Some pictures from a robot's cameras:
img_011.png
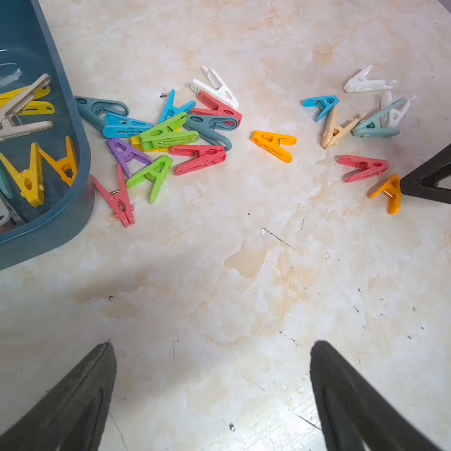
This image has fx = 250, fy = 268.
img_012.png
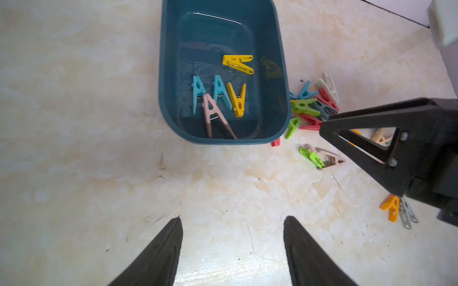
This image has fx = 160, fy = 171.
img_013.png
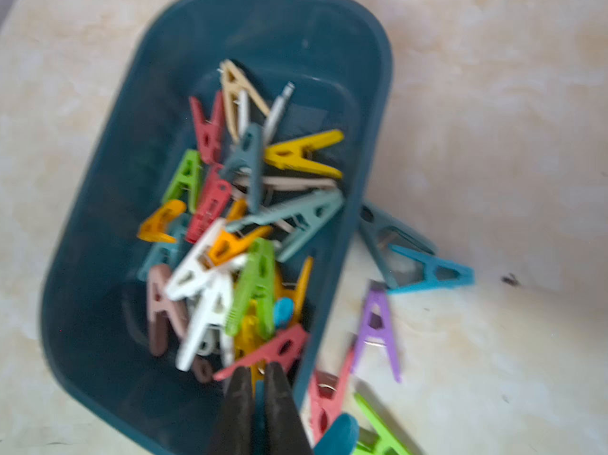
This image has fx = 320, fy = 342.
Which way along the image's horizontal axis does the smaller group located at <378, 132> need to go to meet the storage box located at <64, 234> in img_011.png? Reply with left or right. Left
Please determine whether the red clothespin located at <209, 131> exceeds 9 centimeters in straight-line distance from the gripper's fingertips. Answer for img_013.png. Yes
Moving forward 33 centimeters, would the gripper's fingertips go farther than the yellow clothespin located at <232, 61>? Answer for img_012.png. Yes
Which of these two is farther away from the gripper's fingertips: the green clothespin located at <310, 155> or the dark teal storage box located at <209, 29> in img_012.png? The dark teal storage box
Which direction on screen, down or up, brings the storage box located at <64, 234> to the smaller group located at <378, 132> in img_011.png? Up
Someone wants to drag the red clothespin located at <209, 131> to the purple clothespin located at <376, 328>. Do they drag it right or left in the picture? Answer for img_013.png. Right
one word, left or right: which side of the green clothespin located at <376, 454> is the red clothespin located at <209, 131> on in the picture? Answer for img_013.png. Left
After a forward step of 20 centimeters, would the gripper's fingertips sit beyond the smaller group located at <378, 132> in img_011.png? No
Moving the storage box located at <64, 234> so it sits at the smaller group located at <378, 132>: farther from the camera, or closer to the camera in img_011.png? Farther
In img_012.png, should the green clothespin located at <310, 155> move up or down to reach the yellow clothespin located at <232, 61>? Up
